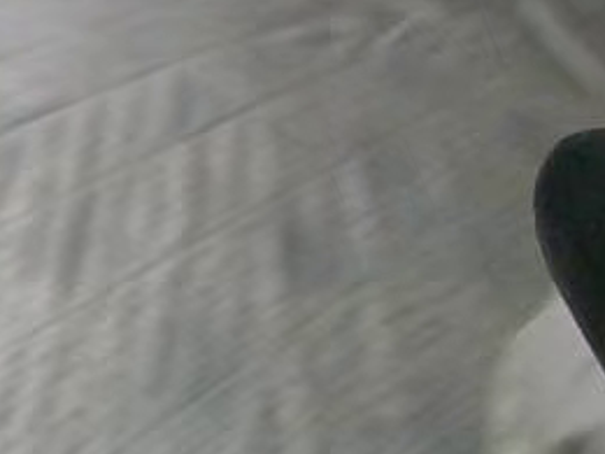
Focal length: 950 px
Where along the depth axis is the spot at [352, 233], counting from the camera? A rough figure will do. Around 686 millimeters
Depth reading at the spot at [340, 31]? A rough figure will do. Around 915 millimeters
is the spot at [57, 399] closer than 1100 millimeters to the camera Yes
